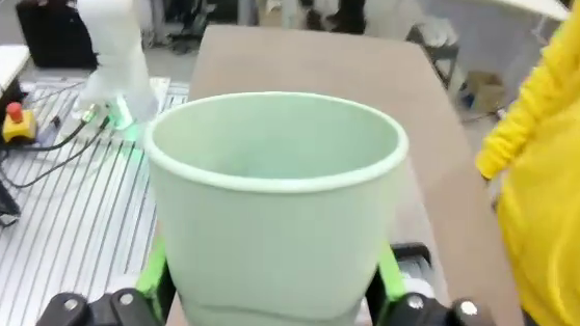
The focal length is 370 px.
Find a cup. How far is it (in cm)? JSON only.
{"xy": [274, 215], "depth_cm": 7.4}
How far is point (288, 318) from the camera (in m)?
0.089
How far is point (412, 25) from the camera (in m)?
1.989
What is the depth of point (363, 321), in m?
0.439
